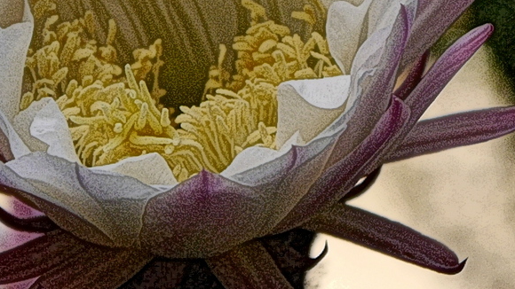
(1) I wonder if the flower center at pixel column 170, row 62 is further away from the camera than the surface at column 297, row 97.
A: Yes B: No
Solution: A
(2) Looking at this photo, what's the depth of the layered petal rosette at pixel column 194, row 3?
A: 13.0 centimeters B: 27.5 centimeters C: 58.3 centimeters
Solution: B
(3) Compute the depth of the surface at column 242, row 13 in camera coordinates.
A: 27.2 centimeters B: 57.7 centimeters
Solution: A
(4) I want to know how far the surface at column 128, row 11 is from the camera.
A: 124.0 centimeters B: 27.3 centimeters C: 12.8 centimeters D: 58.2 centimeters
Solution: B
(5) Tell me how far into the scene the surface at column 60, row 36 sits, measured from the camera.
A: 26.7 centimeters B: 48.5 centimeters
Solution: A
(6) Estimate the real-world distance between the flower center at pixel column 170, row 62 and the layered petal rosette at pixel column 194, row 3. Measure in centimeters.
Solution: 1.3 centimeters.
(7) Estimate, in the real 3D scene, the distance from the surface at column 242, row 13 to the surface at column 60, row 36.
A: 3.6 centimeters B: 1.2 centimeters C: 2.1 centimeters D: 0.7 centimeters
Solution: A
